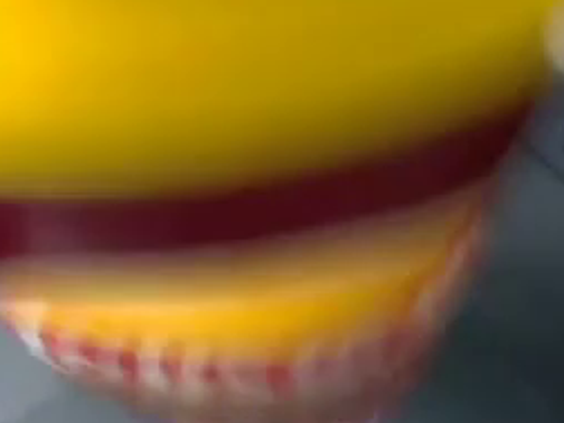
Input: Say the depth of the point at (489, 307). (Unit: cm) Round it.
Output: The camera is 23 cm from the point at (489, 307).
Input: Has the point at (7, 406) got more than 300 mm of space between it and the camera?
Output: Nope.
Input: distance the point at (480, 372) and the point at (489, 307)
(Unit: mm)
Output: Straight line: 20 mm.
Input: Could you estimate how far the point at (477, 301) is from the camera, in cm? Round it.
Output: Somewhere near 23 cm.
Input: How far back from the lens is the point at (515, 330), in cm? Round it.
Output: Estimated at 23 cm.
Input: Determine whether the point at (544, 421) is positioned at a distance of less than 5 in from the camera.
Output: Nope.
